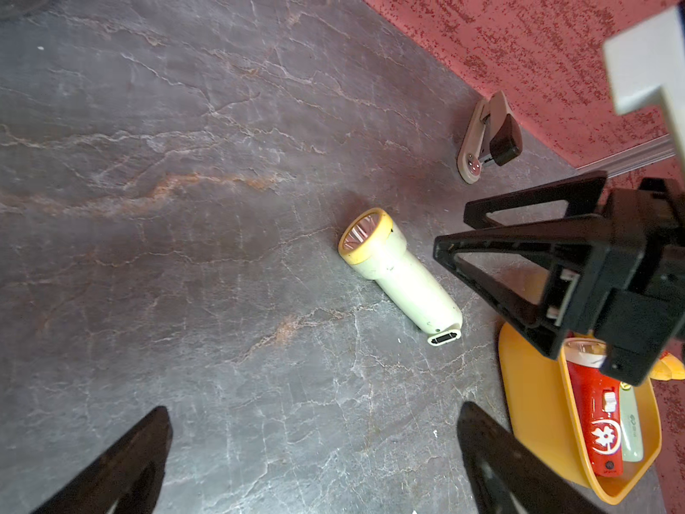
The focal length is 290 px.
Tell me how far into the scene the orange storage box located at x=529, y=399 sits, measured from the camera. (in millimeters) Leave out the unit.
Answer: 300
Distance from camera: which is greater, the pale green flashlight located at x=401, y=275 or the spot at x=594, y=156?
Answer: spot at x=594, y=156
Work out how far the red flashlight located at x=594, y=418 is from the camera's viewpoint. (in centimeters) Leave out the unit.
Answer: 29.7
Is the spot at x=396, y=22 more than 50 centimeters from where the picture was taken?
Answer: no
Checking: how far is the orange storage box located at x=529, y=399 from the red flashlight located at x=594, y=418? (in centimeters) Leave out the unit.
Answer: 5.7
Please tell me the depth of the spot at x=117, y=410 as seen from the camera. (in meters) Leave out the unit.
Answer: 0.131
